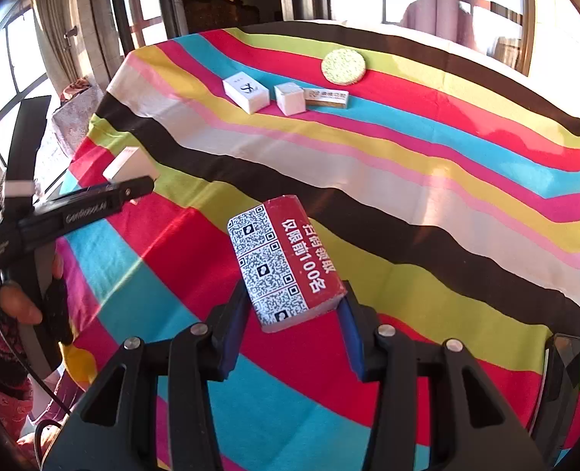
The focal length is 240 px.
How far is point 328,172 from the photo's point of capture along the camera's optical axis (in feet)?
0.76

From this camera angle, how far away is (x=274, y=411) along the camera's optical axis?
108 mm

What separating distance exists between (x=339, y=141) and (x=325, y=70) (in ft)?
0.62

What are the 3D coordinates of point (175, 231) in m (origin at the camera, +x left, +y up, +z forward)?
(0.101, 0.003, 0.190)

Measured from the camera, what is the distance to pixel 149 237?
19.8cm

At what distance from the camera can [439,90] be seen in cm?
27.4

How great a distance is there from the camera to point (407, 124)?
29.2cm

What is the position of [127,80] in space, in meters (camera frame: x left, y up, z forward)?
(0.282, 0.261, 0.265)

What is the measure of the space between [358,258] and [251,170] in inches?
5.65

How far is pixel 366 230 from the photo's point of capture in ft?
0.60

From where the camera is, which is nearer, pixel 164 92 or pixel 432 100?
pixel 432 100

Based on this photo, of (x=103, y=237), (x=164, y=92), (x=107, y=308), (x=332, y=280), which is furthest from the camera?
(x=164, y=92)

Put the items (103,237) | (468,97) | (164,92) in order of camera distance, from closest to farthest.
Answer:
(103,237) < (468,97) < (164,92)

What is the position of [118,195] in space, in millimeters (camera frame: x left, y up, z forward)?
(119, 26, 131)

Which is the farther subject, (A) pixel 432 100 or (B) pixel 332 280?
(A) pixel 432 100

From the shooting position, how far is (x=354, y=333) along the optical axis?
0.08m

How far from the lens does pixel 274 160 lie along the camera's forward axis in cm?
25.1

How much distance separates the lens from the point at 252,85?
328mm

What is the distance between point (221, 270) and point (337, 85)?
363mm

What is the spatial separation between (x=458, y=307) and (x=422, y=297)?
31 mm

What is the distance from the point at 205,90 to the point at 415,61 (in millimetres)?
375

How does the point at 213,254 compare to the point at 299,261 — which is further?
the point at 213,254

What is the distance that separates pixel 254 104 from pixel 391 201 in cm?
27.0
